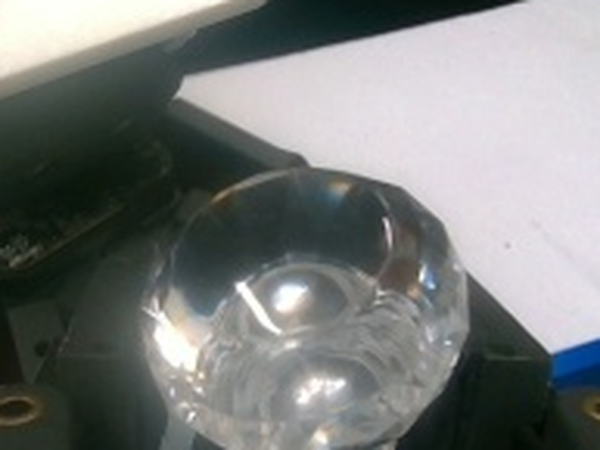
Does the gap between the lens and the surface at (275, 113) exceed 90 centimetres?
No.
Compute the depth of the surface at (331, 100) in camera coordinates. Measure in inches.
17.3
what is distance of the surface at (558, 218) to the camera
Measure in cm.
33.3
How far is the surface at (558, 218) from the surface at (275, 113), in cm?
18.0
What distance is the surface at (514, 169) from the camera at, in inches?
14.5
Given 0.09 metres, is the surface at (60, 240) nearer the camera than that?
No.
